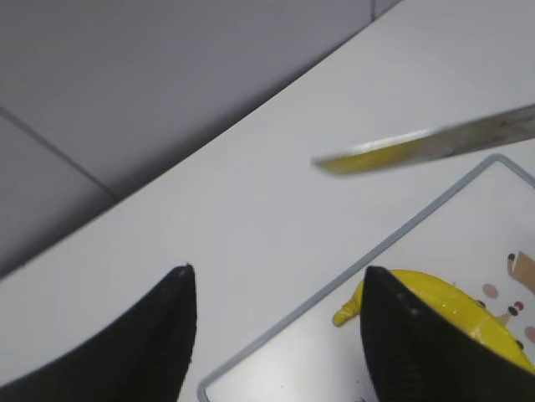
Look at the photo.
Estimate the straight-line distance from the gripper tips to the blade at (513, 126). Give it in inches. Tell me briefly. The blade at (513, 126) lies roughly 14.9 in from the fingertips.
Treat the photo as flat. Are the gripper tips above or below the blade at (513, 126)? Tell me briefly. The gripper tips appear below the blade at (513, 126) in the photo.
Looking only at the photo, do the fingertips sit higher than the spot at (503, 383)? Yes.
